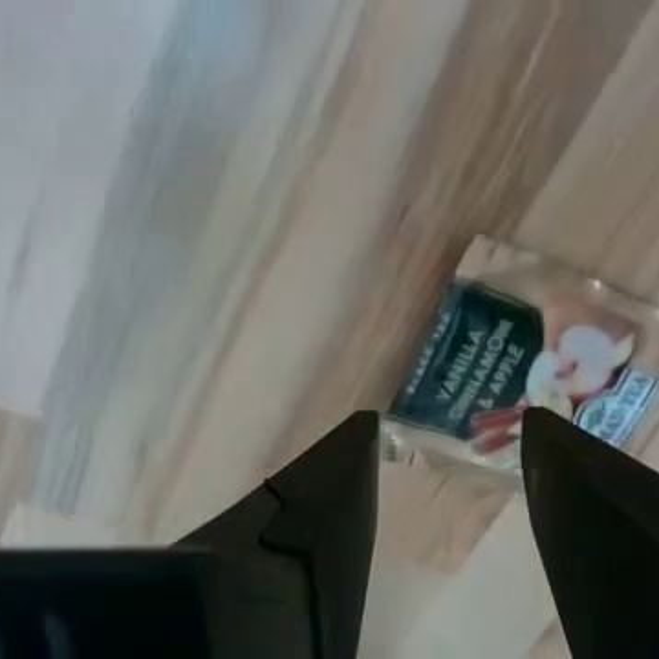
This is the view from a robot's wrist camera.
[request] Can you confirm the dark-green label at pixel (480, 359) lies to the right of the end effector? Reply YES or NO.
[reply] YES
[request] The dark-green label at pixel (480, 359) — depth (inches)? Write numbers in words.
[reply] six inches
